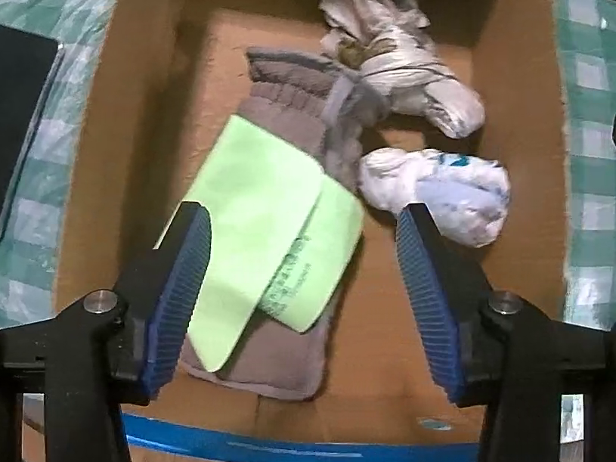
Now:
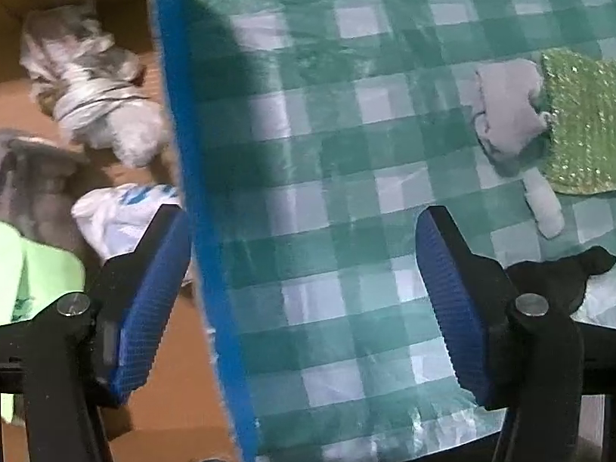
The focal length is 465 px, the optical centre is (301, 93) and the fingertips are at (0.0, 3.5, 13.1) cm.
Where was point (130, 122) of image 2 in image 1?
[454, 97]
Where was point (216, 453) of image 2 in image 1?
[442, 415]
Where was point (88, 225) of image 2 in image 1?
[381, 178]
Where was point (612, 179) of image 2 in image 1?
out of view
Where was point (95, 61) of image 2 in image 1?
[415, 33]
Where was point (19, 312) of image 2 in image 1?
[294, 252]
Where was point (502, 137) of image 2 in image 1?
out of view
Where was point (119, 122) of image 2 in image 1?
[441, 93]
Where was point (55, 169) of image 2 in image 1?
[368, 118]
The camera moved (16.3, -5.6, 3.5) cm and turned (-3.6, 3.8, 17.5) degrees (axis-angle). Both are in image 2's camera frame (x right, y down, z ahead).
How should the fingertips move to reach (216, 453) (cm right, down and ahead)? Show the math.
In image 1: (442, 415)
Lens distortion: too large to triangulate
Estimated depth: about 20.2 cm
Right of the camera: about -4.8 cm
Down from the camera: about 20.4 cm
From the fingertips = (right, down, depth) - fingertips = (-4.8, 20.4, 20.2) - (0.0, 3.5, 13.1) = (-4.8, 16.9, 7.1) cm
Between the fingers? no
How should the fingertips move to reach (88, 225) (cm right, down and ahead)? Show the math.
In image 1: (381, 178)
Lens distortion: too large to triangulate
Estimated depth: about 24.2 cm
Right of the camera: about -12.4 cm
Down from the camera: about 7.7 cm
From the fingertips = (right, down, depth) - fingertips = (-12.4, 7.7, 24.2) - (0.0, 3.5, 13.1) = (-12.4, 4.2, 11.1) cm
Between the fingers? no
